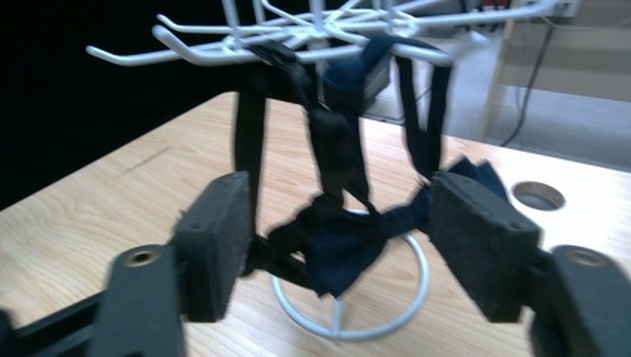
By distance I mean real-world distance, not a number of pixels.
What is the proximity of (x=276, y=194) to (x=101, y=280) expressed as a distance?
19.1 centimetres

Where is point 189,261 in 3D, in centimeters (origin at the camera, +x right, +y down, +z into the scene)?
(-2.6, 1.7, 6.7)

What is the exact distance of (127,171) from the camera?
1.473ft

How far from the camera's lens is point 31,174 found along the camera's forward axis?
730 mm

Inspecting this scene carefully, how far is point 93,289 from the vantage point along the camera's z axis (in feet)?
0.97

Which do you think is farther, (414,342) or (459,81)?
(459,81)

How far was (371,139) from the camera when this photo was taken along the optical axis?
463 millimetres

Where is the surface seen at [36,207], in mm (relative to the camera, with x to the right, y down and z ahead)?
(-349, 37, 402)

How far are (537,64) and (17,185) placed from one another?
1.64 metres

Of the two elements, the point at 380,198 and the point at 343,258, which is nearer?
the point at 343,258

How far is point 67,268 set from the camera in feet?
1.05

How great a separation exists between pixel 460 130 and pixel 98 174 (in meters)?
1.66

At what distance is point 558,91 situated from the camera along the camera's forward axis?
1233mm

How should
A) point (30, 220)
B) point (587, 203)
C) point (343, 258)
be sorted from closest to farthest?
point (343, 258) < point (587, 203) < point (30, 220)

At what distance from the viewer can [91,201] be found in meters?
0.40

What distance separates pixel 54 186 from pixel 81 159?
43.3cm

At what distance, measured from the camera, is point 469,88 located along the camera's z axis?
6.837 feet
